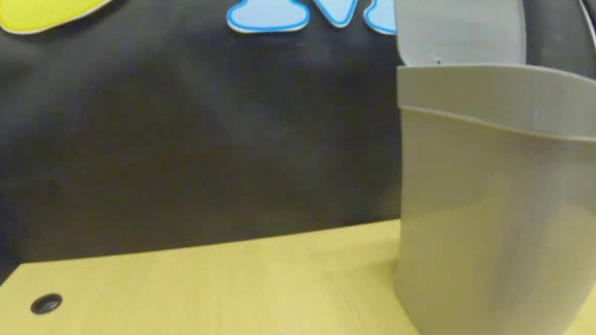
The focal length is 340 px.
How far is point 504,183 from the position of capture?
0.20 m

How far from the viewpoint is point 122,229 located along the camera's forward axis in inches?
19.98

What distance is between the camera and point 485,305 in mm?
215

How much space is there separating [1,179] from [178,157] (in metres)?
0.35

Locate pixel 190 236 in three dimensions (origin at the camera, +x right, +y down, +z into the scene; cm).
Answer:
(-18.6, 13.2, 53.9)

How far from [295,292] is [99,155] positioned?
0.39 metres

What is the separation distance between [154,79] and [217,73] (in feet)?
0.32

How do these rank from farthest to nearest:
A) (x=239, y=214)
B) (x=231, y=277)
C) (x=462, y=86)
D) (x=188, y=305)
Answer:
(x=239, y=214) > (x=231, y=277) > (x=188, y=305) > (x=462, y=86)

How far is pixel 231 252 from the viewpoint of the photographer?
1.706ft

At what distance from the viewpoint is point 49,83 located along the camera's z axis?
412mm

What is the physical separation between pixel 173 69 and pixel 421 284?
0.47m

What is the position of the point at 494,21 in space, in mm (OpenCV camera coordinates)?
(271, -245, 359)

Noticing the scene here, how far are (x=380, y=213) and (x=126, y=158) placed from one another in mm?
465

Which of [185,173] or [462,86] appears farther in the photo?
[185,173]

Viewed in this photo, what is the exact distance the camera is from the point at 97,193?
48.2 cm

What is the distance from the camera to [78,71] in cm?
42.3

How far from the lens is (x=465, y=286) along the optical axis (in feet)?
0.78

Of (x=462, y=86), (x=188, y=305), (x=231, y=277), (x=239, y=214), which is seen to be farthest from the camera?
(x=239, y=214)

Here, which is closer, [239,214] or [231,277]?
[231,277]

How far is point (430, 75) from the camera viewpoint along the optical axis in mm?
271

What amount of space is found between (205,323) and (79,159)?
36.1cm

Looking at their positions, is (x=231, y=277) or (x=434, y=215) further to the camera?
(x=231, y=277)

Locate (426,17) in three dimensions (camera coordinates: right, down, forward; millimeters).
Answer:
(156, -213, 343)
